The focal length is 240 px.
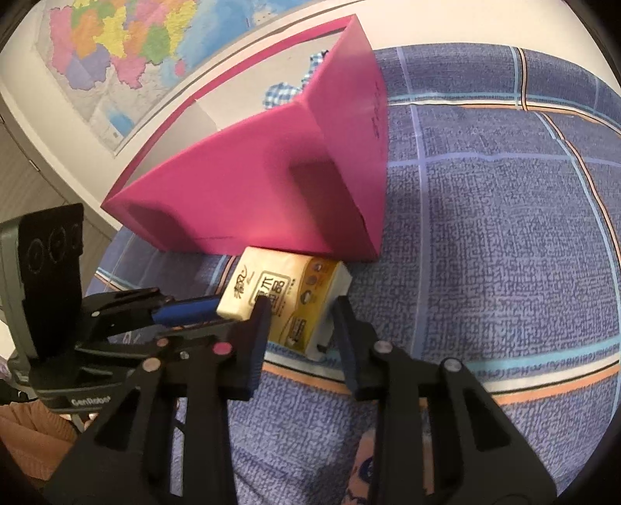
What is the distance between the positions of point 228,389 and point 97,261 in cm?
151.5

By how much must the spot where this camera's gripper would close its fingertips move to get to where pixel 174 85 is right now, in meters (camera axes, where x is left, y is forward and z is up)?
(0.228, 0.179, 0.320)

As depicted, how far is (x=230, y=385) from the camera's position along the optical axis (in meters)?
0.06

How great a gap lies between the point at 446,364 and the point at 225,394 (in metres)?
0.07

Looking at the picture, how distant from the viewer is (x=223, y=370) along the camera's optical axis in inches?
2.67

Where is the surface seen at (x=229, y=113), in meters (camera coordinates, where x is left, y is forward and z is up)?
(0.113, 0.320, 0.206)

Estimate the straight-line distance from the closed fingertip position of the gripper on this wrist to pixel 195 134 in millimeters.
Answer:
321

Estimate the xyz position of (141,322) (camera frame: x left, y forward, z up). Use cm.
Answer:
(11.9, 14.2, -5.8)

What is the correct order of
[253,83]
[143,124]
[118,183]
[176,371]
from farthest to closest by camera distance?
[143,124], [253,83], [118,183], [176,371]

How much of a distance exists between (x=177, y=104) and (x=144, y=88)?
93 millimetres

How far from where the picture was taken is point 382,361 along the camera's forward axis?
0.226 feet

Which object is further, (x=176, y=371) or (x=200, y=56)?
(x=200, y=56)

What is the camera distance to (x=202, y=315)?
159 millimetres

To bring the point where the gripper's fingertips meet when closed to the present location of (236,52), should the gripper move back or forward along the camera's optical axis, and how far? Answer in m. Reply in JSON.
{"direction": "forward", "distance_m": 0.117}

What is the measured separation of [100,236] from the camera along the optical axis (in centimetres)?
102.9

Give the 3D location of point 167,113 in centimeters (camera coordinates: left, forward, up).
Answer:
(27.2, 37.5, 26.7)

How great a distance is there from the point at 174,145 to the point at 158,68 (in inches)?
7.19

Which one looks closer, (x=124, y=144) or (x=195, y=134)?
(x=195, y=134)

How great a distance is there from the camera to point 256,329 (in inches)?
3.53

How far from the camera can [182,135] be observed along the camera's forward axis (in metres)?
0.29

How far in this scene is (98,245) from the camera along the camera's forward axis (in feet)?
3.34

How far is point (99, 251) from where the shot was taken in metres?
1.03

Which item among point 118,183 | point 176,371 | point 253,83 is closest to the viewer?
point 176,371

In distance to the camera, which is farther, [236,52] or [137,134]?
[137,134]

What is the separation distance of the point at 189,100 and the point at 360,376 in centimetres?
40.2

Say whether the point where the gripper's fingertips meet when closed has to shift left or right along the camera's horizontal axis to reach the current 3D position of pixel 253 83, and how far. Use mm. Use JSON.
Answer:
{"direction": "left", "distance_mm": 67}

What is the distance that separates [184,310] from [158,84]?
41.8 centimetres
